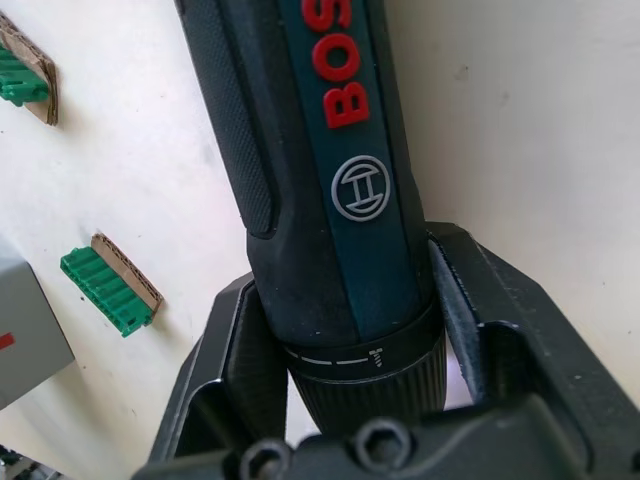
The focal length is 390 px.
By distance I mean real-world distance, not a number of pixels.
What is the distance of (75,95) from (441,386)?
16.7cm

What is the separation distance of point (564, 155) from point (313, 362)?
0.071m

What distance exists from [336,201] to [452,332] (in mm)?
34

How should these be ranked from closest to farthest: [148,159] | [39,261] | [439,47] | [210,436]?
[210,436], [439,47], [148,159], [39,261]

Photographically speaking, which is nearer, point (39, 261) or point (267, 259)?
point (267, 259)

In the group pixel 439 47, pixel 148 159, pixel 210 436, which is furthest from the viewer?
pixel 148 159

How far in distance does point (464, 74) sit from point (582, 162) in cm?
3.3

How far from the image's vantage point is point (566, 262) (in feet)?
0.319

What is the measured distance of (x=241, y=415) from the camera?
2.54 inches

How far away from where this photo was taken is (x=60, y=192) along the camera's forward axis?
0.638 ft

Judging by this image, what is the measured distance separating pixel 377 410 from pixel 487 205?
0.057m

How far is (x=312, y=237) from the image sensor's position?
67 millimetres

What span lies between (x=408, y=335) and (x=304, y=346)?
0.020 metres

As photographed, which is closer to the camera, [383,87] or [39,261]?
[383,87]

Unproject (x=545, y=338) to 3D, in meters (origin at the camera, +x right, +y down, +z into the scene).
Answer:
(0.034, 0.015, 0.057)

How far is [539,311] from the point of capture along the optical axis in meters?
0.061

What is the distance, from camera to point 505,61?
0.271 feet

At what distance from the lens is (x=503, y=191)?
3.75 inches

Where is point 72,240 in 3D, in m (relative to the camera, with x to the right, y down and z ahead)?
(-0.135, 0.002, 0.211)

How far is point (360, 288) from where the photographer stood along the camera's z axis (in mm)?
70

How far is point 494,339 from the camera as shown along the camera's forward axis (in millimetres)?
61

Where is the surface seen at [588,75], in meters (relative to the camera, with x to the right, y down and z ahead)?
(0.054, -0.032, 0.078)

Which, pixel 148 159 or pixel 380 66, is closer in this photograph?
pixel 380 66
